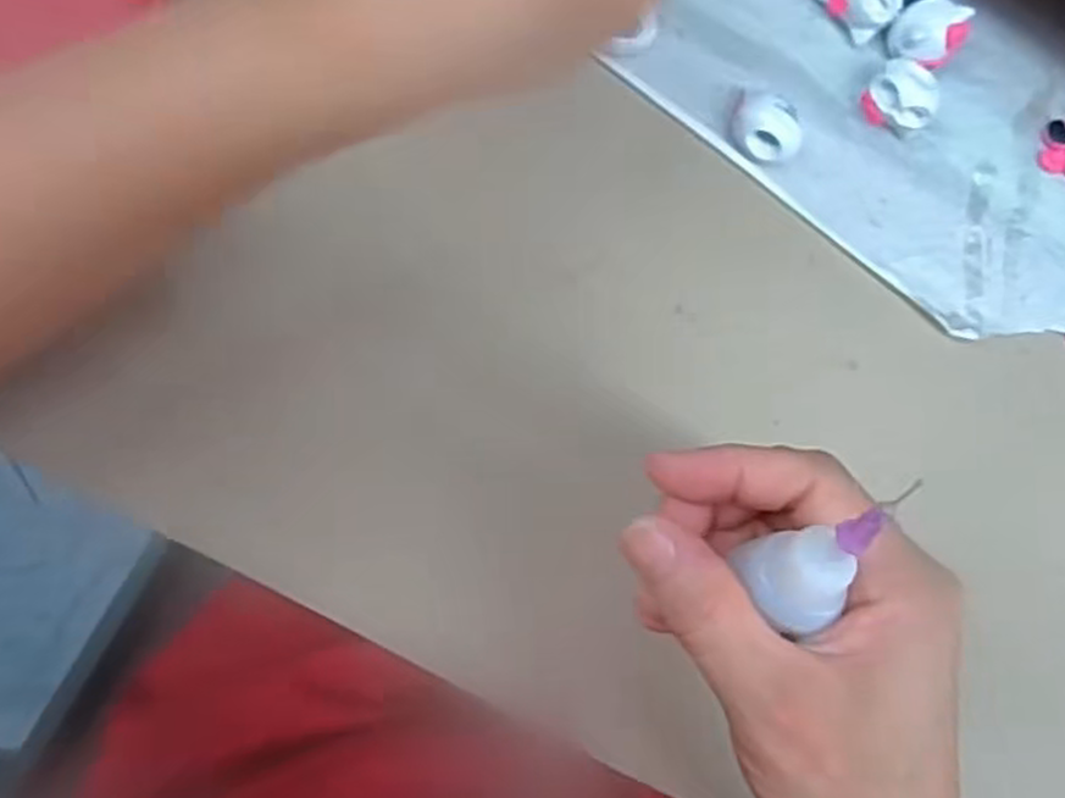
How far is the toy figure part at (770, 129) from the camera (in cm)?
32.5
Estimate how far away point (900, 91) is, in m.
0.315
